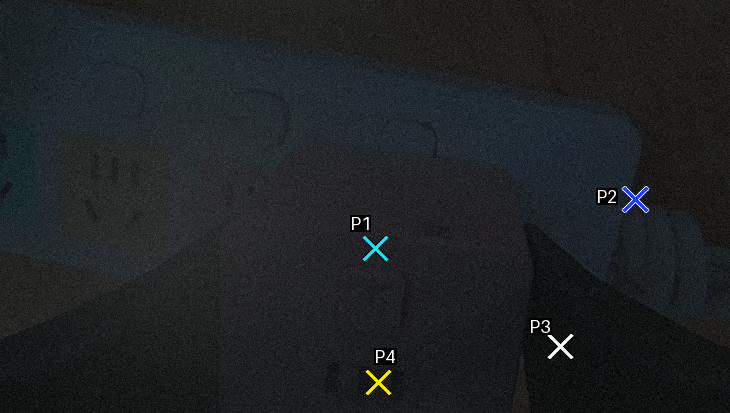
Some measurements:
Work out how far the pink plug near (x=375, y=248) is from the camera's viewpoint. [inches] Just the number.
4.7

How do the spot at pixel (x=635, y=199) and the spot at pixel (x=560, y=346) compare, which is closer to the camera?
spot at pixel (x=560, y=346)

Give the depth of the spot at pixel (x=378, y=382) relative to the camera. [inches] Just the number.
4.9

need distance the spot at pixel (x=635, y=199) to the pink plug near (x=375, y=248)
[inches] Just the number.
4.5

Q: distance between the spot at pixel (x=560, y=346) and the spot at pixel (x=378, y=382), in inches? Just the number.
1.5

